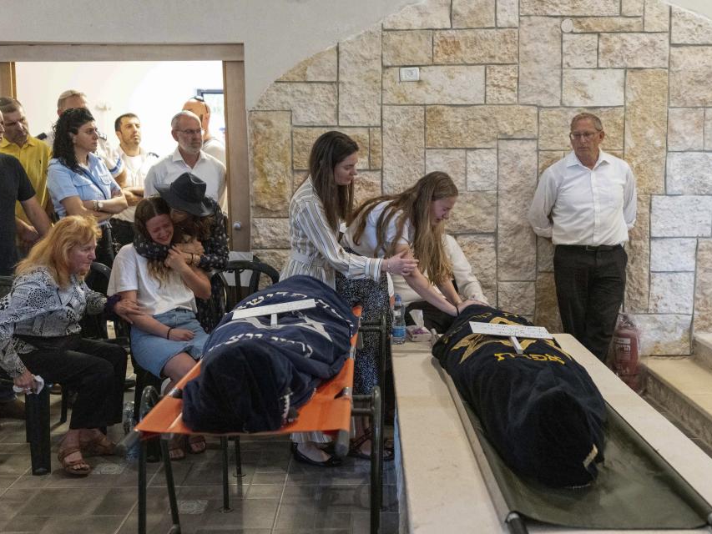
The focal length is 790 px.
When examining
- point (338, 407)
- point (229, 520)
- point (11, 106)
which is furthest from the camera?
point (11, 106)

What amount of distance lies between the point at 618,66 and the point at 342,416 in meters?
3.18

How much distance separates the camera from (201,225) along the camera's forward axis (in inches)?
142

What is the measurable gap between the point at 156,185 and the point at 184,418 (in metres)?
2.50

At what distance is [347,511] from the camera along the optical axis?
2920 mm

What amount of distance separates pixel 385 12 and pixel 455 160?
0.93m

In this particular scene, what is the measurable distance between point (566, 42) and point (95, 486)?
335 centimetres

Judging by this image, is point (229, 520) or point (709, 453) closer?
point (229, 520)

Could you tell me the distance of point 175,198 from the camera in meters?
3.49

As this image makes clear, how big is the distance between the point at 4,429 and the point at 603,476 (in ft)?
9.83

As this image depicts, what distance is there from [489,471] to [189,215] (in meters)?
1.98

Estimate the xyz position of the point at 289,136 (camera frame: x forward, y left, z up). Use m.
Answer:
(4.52, 0.38, 0.75)

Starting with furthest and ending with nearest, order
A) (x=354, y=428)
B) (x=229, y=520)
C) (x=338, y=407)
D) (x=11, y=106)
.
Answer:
(x=11, y=106), (x=354, y=428), (x=229, y=520), (x=338, y=407)

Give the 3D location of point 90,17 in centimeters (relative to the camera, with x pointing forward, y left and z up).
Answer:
(445, 149, 140)

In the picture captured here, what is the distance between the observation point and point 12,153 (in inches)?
170

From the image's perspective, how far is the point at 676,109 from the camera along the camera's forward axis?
4497mm

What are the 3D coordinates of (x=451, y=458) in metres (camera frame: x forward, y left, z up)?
(2.24, -0.27, -0.54)

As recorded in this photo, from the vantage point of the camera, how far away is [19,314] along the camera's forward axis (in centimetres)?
315

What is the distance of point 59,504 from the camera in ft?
9.90

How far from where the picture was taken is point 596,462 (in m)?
2.13

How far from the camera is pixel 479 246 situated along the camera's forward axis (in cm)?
460

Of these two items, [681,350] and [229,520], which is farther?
[681,350]

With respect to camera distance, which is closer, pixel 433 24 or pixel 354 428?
pixel 354 428
